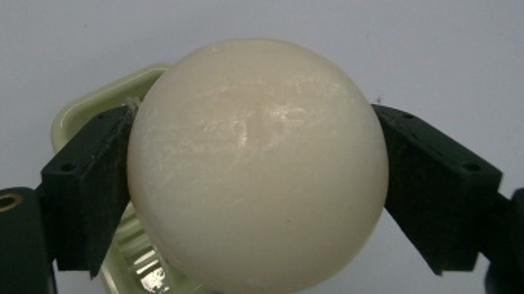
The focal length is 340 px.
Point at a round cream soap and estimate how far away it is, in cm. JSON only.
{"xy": [258, 164], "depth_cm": 7.2}
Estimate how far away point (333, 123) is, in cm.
7.6
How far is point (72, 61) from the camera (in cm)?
24.3
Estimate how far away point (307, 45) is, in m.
0.246
